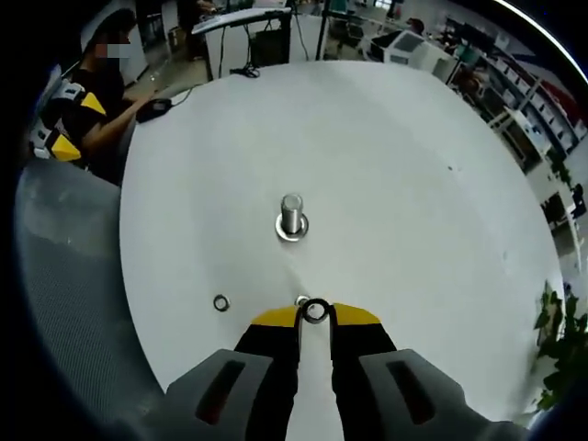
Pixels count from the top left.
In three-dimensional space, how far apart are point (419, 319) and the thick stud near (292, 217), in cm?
19.7 cm
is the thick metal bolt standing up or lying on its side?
It's standing upright.
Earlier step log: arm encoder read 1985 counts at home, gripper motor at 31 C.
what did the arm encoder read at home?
1985 counts
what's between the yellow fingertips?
A small metal ring is between the yellow fingertips.
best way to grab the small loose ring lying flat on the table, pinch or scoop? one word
Pinch
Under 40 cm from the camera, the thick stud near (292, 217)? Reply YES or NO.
YES
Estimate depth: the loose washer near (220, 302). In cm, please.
18.0 cm
